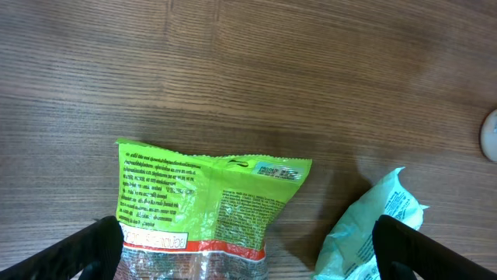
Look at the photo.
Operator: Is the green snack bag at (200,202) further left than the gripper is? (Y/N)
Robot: Y
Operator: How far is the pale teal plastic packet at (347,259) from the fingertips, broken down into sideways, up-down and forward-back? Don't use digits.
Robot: Eighty-five millimetres to the right; one hundred thirteen millimetres down; seventy-seven millimetres forward
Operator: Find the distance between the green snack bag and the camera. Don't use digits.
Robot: One hundred seventy-nine millimetres
